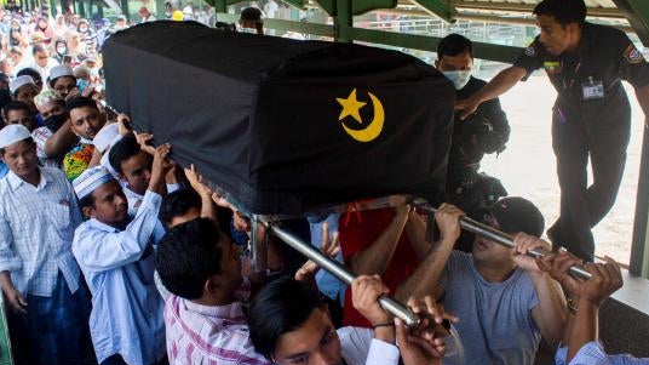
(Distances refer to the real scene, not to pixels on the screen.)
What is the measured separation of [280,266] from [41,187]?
4.51ft

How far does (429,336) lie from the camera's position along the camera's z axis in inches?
55.9

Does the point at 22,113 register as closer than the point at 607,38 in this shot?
No

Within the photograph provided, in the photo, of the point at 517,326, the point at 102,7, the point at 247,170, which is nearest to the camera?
the point at 247,170

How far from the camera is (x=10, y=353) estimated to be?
209cm

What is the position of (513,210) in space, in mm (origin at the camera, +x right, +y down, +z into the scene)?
(671, 98, 2273)

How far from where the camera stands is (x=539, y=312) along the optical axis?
6.78ft

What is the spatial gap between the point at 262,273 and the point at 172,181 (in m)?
0.80

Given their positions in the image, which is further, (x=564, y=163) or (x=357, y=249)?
(x=564, y=163)

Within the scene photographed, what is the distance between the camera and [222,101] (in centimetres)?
198

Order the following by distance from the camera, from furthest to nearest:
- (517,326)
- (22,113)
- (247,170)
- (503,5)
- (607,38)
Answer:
(503,5) > (22,113) > (607,38) > (517,326) > (247,170)

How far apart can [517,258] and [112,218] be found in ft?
5.79

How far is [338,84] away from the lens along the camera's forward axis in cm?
187

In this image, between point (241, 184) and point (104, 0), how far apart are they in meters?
19.5

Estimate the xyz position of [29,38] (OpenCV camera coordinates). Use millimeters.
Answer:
(-7621, -3726, 16519)

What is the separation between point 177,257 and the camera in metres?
1.95

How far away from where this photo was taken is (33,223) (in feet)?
10.2

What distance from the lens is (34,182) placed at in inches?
126

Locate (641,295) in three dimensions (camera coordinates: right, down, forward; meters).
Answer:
(1.45, 0.52, 2.94)

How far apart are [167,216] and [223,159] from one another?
26.3 inches

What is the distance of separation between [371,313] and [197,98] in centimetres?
109

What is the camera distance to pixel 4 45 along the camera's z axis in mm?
16088

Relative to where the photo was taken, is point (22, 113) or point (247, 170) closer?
point (247, 170)
